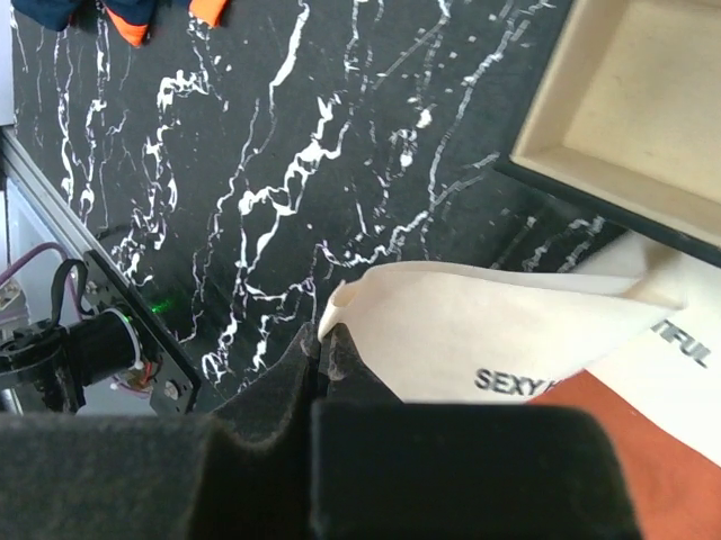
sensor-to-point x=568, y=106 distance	7.0 inches
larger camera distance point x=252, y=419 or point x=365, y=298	Point x=365, y=298
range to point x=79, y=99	17.0 inches
